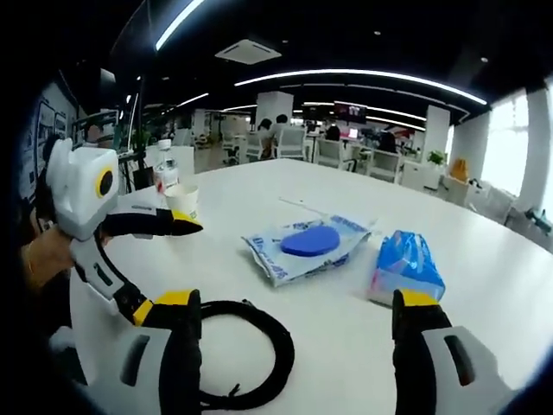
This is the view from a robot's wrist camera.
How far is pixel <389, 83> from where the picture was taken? It's about 117.3 in away.
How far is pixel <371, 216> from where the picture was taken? It's about 18.3 in away.
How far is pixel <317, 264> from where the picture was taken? It's about 9.9 in away.
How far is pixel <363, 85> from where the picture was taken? It's about 128.4 in away.
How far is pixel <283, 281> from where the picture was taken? It's about 8.9 in away.
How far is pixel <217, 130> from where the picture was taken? It's about 170.8 in away.
